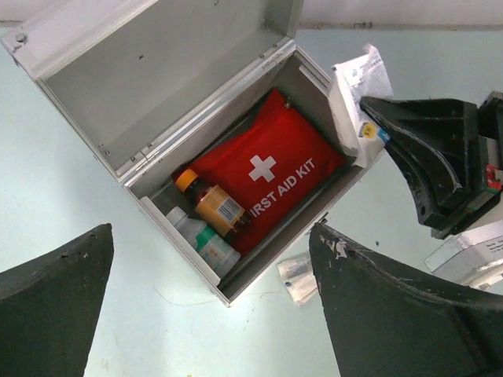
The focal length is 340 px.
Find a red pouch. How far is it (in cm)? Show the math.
Location: (273, 162)
Edges: (230, 139), (293, 207)
Apparent size = √((293 − 230)² + (207 − 139)²) = 93 px
Physical size ≈ 11.9 cm
Depth = focal length × physical size ÷ apparent size = 340 × 11.9 ÷ 93 = 43.5 cm
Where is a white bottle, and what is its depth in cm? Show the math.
Location: (212, 247)
Edges: (172, 208), (231, 267)
Apparent size = √((231 − 172)² + (267 − 208)²) = 83 px
Physical size ≈ 10.0 cm
Depth = focal length × physical size ÷ apparent size = 340 × 10.0 ÷ 83 = 41.0 cm
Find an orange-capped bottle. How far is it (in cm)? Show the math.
Location: (219, 210)
Edges: (181, 174), (240, 229)
Apparent size = √((240 − 181)² + (229 − 174)²) = 81 px
Physical size ≈ 9.9 cm
Depth = focal length × physical size ÷ apparent size = 340 × 9.9 ÷ 81 = 41.6 cm
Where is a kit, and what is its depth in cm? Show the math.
Location: (182, 82)
Edges: (112, 173), (299, 18)
Apparent size = √((299 − 112)² + (173 − 18)²) = 243 px
Physical size ≈ 25.4 cm
Depth = focal length × physical size ÷ apparent size = 340 × 25.4 ÷ 243 = 35.5 cm
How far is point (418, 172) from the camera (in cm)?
26.9
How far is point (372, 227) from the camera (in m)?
0.468
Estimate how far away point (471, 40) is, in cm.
55.5
